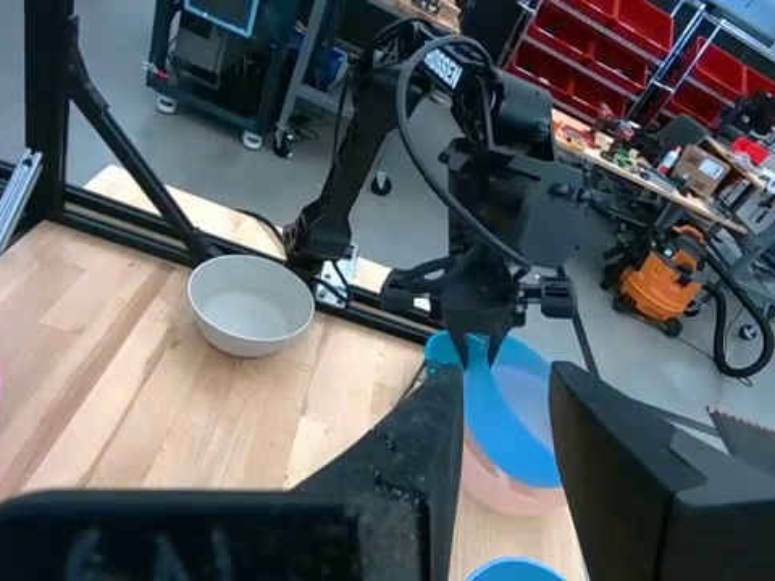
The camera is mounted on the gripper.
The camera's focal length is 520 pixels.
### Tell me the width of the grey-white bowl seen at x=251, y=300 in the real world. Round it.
about 17cm

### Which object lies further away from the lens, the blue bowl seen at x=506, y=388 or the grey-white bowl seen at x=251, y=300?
the grey-white bowl

